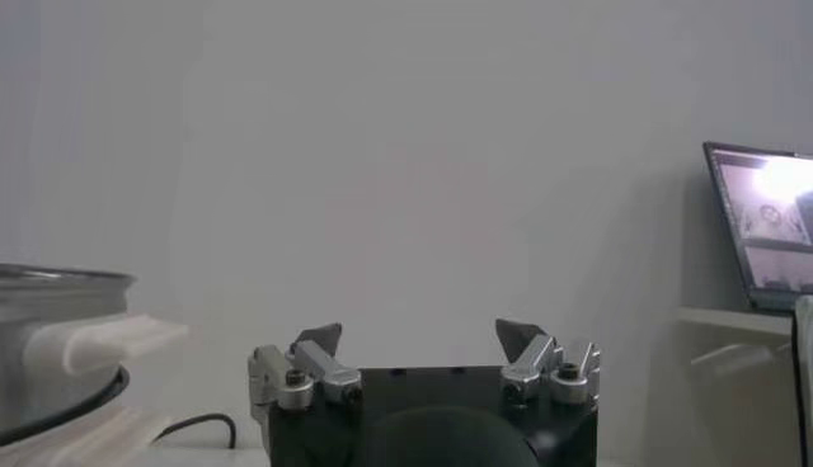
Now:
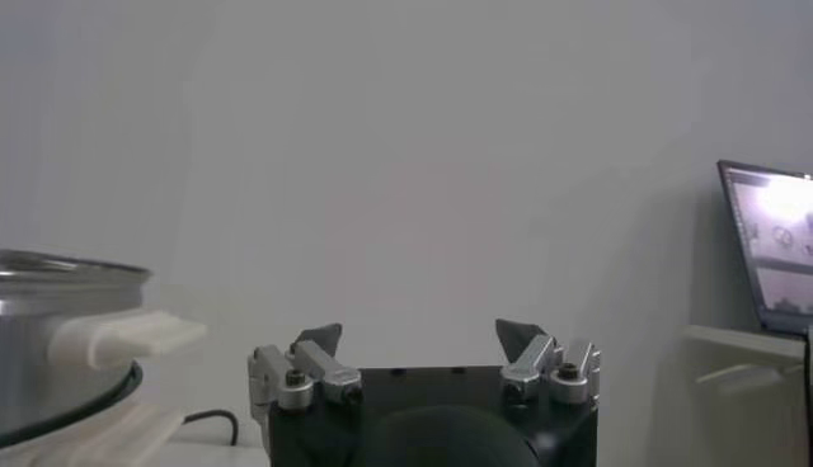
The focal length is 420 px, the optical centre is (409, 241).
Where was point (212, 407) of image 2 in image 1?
[207, 412]
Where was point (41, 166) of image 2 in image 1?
[27, 180]
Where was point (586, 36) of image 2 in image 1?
[566, 24]
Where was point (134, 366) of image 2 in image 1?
[120, 370]
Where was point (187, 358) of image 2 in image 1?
[182, 364]
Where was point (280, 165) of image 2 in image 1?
[265, 168]
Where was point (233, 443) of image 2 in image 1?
[231, 446]
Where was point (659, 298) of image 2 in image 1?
[651, 283]
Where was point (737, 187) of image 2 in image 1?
[723, 168]
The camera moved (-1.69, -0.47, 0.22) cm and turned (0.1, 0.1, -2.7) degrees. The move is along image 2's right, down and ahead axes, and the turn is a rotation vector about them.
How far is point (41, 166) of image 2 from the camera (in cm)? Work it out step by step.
In image 1: (27, 180)
Lens distortion: small
Corrected for the turn = (27, 180) rotated by (-0.1, -0.1, 2.7) degrees = (29, 163)
Parallax in x = 29 - 41 = -12 px
Pixels from centre = 29 - 409 = -380 px
Depth = (focal length × move right - pixels from centre × move ahead) / parallax = (420 × (-1.69) - (-380) × 0.22) / (-12) = (-709.8 - (-83.6)) / (-12) = -626.2 / (-12) = 52.2 cm
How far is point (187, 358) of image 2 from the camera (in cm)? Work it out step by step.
In image 1: (182, 364)
Lens distortion: small
Corrected for the turn = (182, 364) rotated by (-0.1, -0.1, 2.7) degrees = (175, 354)
Parallax in x = 175 - 187 = -12 px
Pixels from centre = 175 - 409 = -234 px
Depth = (focal length × move right - pixels from centre × move ahead) / parallax = (420 × (-1.69) - (-234) × 0.22) / (-12) = (-709.8 - (-51.48)) / (-12) = -658.32 / (-12) = 54.9 cm
